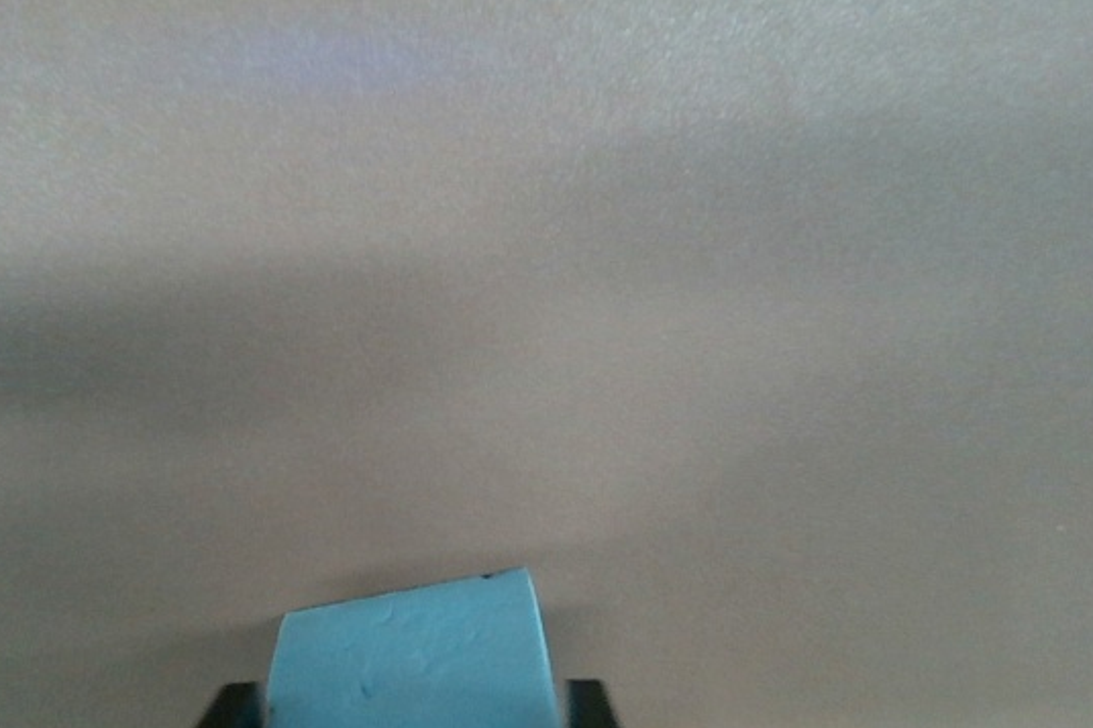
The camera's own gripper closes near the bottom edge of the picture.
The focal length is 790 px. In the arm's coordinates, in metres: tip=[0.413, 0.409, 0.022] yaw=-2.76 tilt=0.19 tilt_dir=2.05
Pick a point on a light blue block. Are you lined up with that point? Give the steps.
Light blue block: at (402, 716)
Spot straight below the gripper: (416, 710)
Error right in the image ~ -0.002 m
Error up in the image ~ 0.009 m
Image right, in the arm's axes = (cos(yaw), sin(yaw)) = (cos(-2.76), sin(-2.76)) = (-0.928, -0.372)
Image up, in the arm's axes = (-sin(yaw), cos(yaw)) = (0.372, -0.928)
Move = error right * image right + error up * image up = -0.002 * (-0.928, -0.372) + 0.009 * (0.372, -0.928) = (0.005, -0.008) m
Target = tip + move = (0.413, 0.409) + (0.005, -0.008) = (0.418, 0.401) m
Distance to move = sqrt(0.005**2 + (-0.008)**2) = 0.009 m
Lined up (within 0.02 m)? 0.009 < 0.02, so yes
